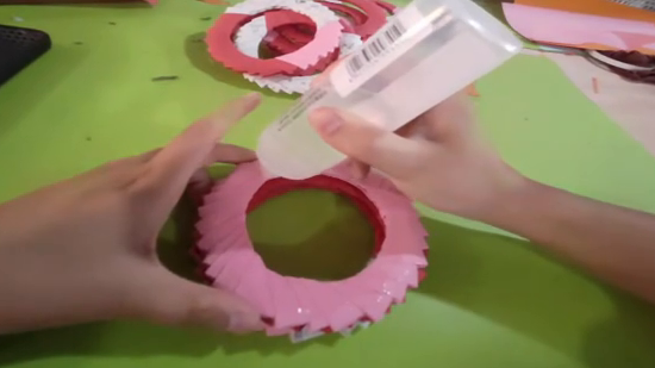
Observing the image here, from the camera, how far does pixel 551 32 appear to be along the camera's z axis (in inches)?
19.55

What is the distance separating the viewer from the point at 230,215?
0.601 feet

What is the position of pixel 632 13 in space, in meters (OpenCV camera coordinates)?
(0.544, -0.393, 0.591)

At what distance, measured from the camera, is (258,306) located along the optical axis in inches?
6.27

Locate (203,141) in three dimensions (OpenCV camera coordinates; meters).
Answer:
(-0.053, -0.024, 0.160)

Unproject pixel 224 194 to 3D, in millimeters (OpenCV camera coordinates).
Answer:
(-50, 5, 192)

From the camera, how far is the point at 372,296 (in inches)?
6.73

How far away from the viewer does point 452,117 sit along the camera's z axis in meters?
0.154

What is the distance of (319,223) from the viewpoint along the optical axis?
21.2 centimetres

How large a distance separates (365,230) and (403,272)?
0.131 ft

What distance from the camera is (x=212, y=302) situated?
151 millimetres

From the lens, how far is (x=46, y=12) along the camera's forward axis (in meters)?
0.289

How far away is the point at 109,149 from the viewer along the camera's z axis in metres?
0.217

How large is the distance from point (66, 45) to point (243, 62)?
0.458 ft
